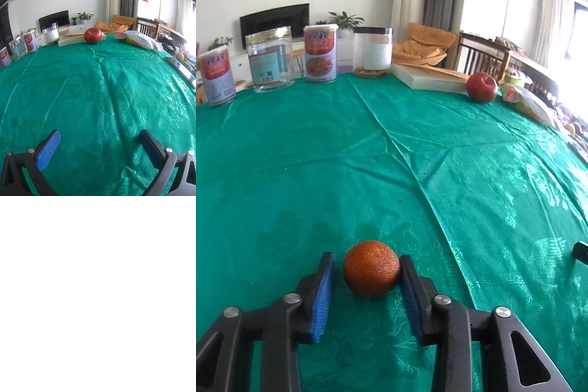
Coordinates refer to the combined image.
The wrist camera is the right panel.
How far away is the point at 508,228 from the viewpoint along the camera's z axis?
16.2 cm

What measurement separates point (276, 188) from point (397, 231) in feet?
0.345

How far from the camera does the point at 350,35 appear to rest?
1970 mm

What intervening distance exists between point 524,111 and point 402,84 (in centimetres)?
31.2

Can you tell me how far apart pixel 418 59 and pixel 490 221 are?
69.34 inches

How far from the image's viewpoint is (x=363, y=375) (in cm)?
7.8

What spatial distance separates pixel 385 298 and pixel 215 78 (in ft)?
1.410

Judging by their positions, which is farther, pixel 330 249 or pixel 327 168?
pixel 327 168

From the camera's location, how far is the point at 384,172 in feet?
0.604

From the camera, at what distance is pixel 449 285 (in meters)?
0.122

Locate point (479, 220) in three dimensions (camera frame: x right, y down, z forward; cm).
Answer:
(7.4, 2.0, 16.3)

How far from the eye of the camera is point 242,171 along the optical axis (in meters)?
0.162

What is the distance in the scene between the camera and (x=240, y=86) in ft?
5.258

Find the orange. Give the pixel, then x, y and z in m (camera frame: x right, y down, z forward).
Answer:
[371,273], at (-0.010, 0.038, 0.096)

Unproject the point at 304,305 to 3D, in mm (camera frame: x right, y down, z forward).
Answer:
(-34, 44, 69)

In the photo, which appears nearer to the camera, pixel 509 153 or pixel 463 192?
pixel 463 192

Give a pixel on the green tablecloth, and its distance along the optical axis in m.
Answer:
(300,186), 0.159 m

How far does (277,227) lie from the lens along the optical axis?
0.130m

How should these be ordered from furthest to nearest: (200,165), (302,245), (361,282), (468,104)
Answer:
(468,104), (200,165), (302,245), (361,282)
